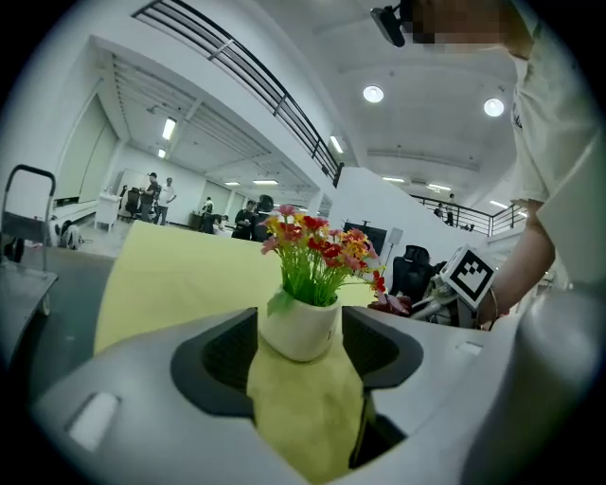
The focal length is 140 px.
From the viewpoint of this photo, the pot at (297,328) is 0.17 metres away.
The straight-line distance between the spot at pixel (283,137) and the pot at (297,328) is 3.07 metres.
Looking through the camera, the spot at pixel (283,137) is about 2.40 metres away.
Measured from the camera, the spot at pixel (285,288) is 0.19 metres away.
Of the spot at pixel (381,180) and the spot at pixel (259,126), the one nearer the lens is the spot at pixel (259,126).
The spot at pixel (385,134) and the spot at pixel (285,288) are 7.05 metres apart.
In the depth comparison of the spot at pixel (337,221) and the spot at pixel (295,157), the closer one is the spot at pixel (295,157).
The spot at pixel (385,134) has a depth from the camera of 4.55 metres.
